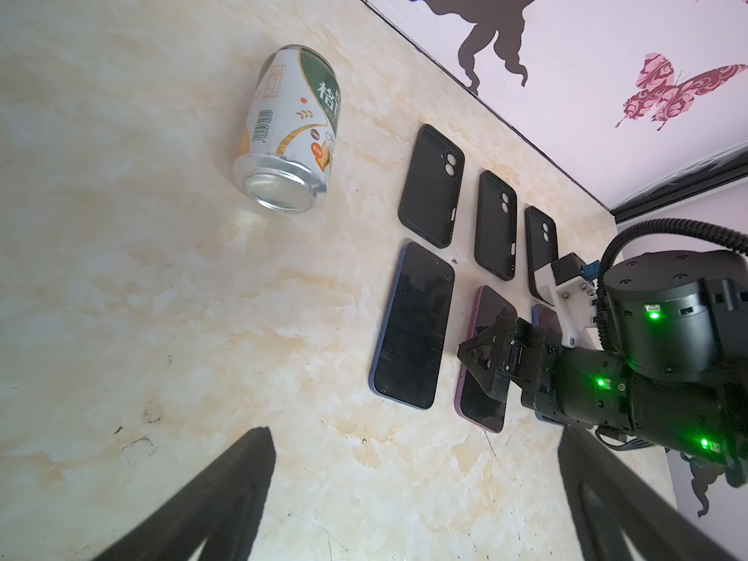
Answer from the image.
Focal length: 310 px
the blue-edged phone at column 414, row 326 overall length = 14.5 cm.
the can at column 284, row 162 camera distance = 20.9 cm.
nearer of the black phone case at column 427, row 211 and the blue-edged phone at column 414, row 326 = The blue-edged phone.
